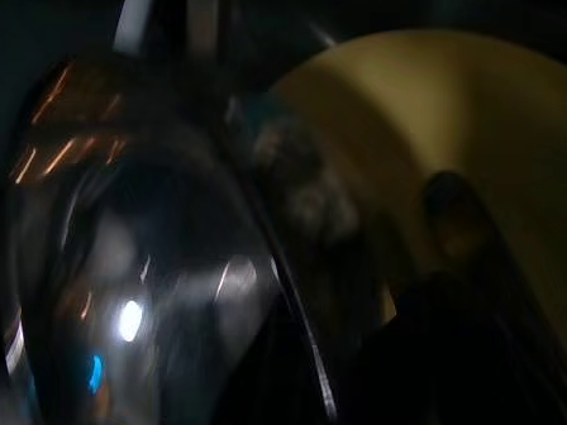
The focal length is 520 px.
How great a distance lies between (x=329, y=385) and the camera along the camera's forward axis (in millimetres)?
72

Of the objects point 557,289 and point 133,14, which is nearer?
point 557,289

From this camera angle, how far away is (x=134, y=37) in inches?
9.64

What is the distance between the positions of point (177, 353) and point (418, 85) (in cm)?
10.9

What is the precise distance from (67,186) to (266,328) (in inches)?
5.12

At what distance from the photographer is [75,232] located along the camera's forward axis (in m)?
0.187

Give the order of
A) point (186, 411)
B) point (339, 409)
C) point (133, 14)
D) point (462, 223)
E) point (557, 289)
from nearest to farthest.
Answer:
point (339, 409)
point (557, 289)
point (462, 223)
point (186, 411)
point (133, 14)

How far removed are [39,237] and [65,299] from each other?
0.025 meters

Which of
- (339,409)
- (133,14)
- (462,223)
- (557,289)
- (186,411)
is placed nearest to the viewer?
(339,409)

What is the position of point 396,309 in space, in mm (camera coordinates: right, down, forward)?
(20, 17, 91)

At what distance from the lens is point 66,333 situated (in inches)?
7.78

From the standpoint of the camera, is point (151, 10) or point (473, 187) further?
point (151, 10)

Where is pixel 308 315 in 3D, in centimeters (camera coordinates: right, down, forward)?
(0.4, 1.5, 7.5)

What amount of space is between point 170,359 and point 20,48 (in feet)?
0.530

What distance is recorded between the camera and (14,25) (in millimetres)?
245

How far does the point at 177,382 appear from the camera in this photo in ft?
0.556

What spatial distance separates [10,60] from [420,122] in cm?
19.2

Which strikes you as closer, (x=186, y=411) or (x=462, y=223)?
(x=462, y=223)

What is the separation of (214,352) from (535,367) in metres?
0.099

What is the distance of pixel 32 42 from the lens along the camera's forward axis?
24.8cm

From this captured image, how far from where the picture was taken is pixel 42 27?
0.254 metres

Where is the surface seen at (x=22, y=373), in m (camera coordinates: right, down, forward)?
(-0.106, 0.066, 0.219)

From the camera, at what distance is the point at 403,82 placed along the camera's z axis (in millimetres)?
133
